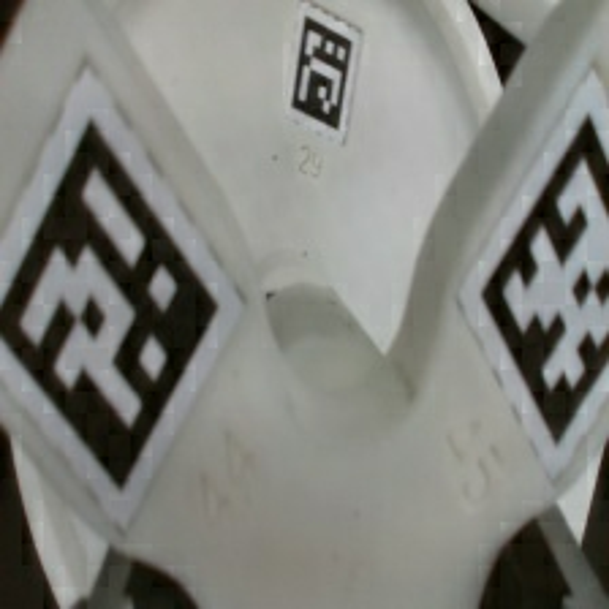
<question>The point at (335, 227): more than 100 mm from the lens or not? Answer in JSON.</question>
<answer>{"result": true}</answer>
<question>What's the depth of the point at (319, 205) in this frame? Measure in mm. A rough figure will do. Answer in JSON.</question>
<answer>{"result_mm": 176}</answer>
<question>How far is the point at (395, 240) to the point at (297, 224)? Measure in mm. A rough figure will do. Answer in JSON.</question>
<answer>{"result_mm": 42}</answer>
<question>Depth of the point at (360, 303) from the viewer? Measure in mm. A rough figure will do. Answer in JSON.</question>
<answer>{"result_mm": 182}</answer>
